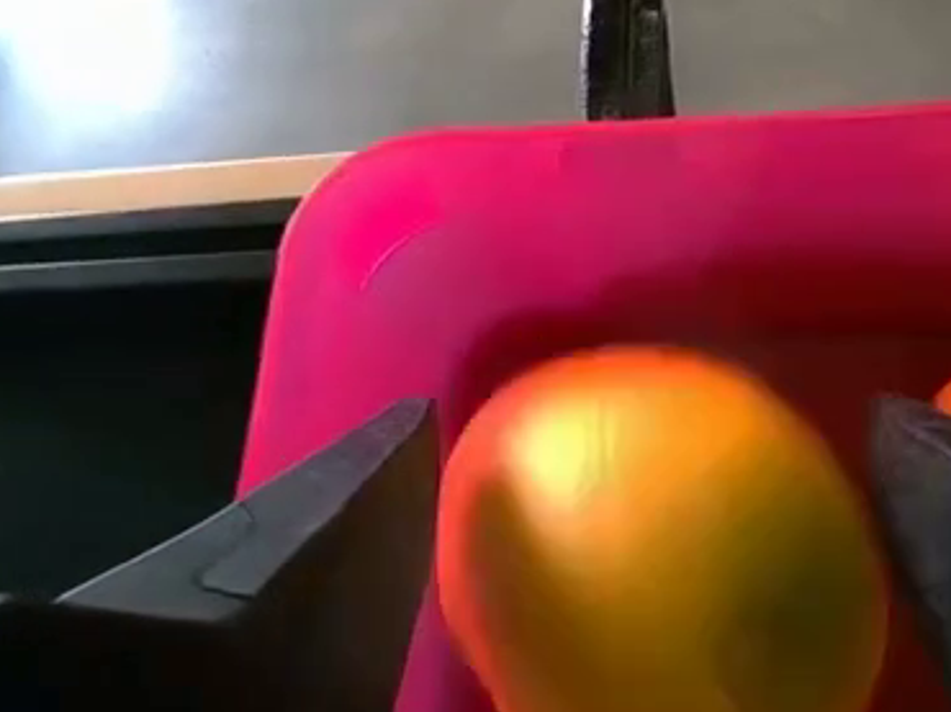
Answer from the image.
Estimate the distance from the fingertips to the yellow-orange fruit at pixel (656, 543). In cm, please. 1.7 cm
